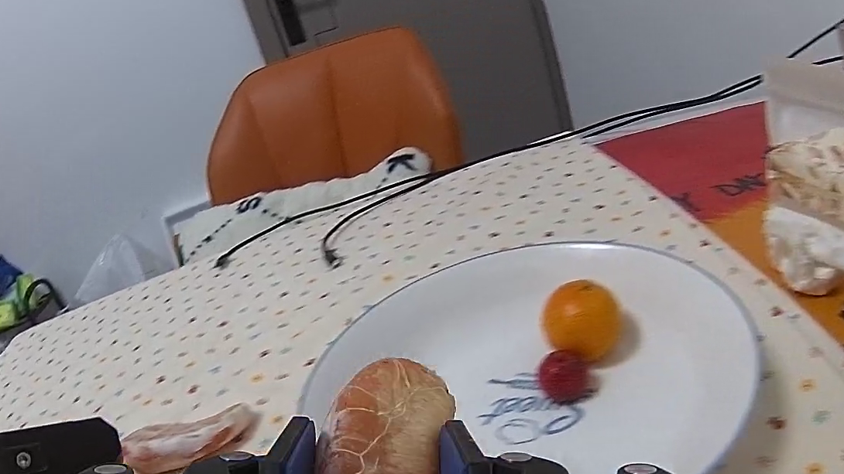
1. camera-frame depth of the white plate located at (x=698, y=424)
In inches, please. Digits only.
7.8
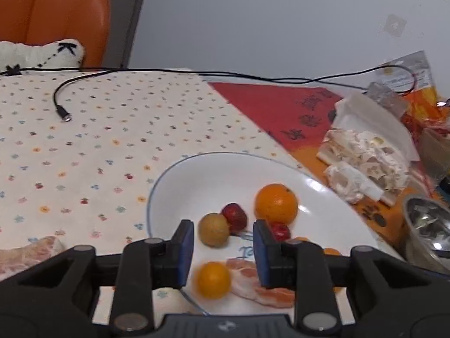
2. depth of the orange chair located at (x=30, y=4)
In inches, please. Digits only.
26.3
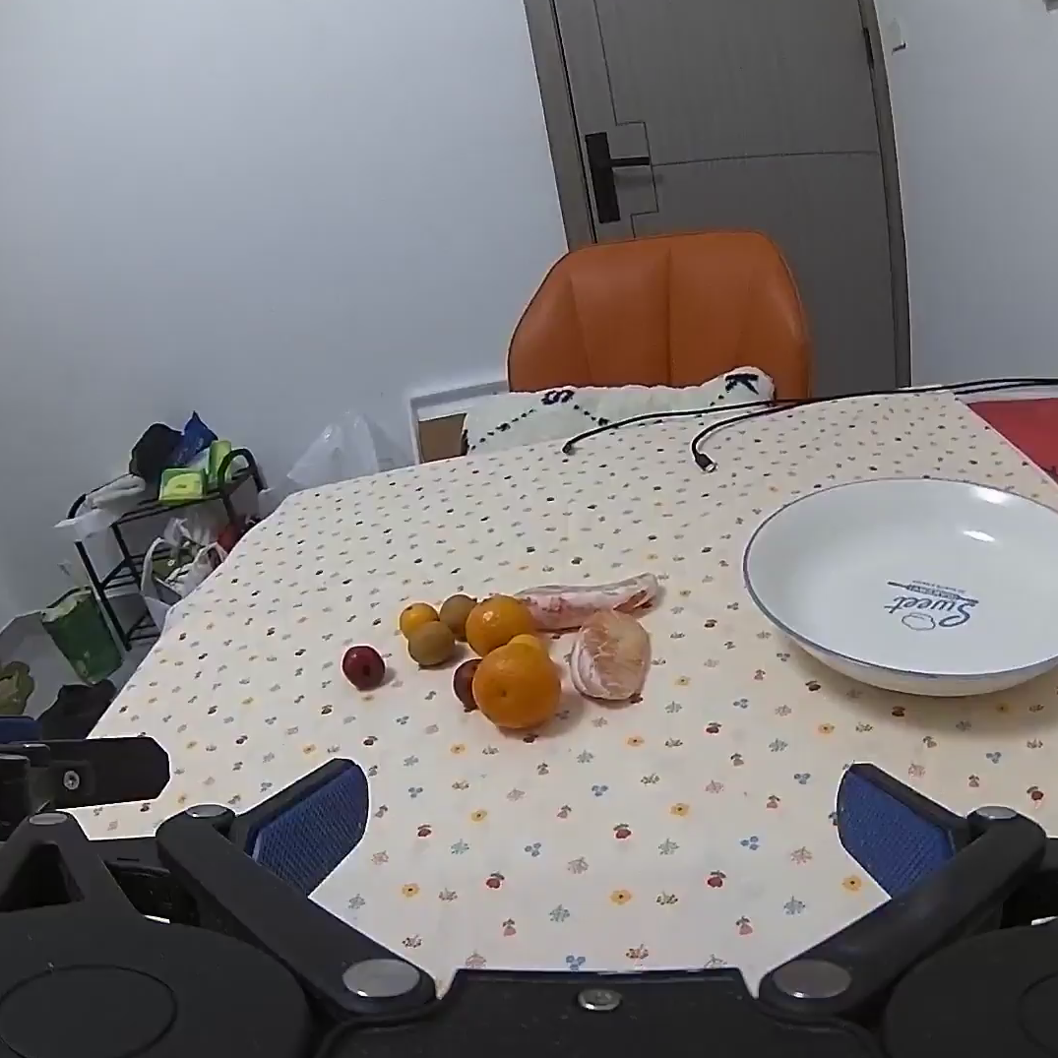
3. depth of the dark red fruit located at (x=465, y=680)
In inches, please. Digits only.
14.8
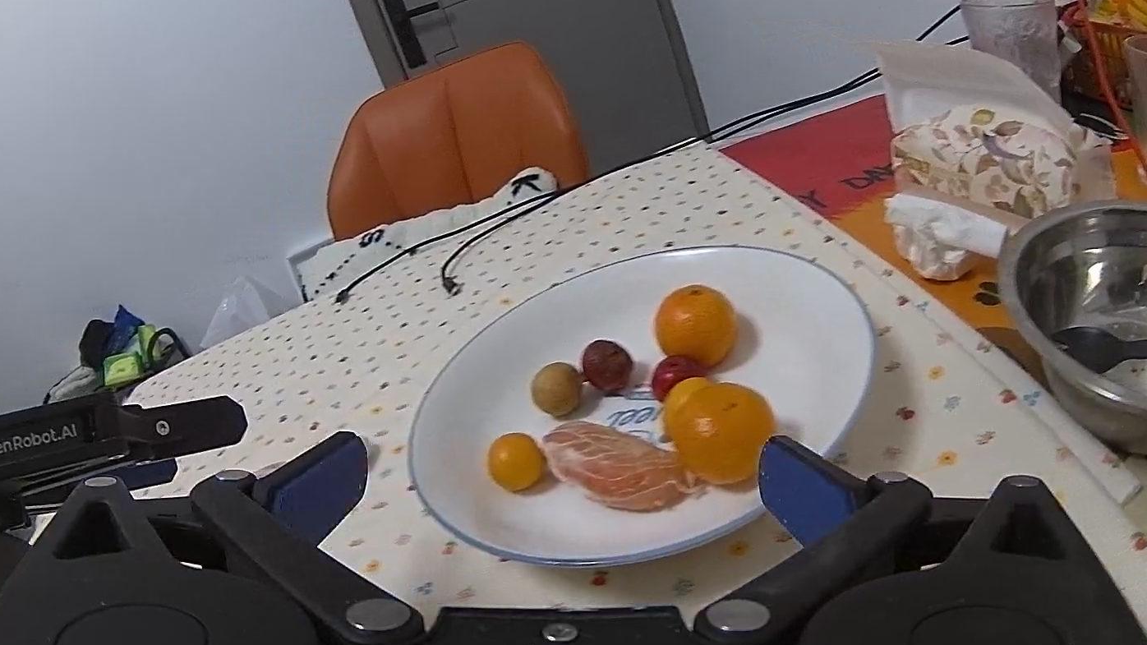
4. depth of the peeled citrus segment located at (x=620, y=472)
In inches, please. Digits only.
8.8
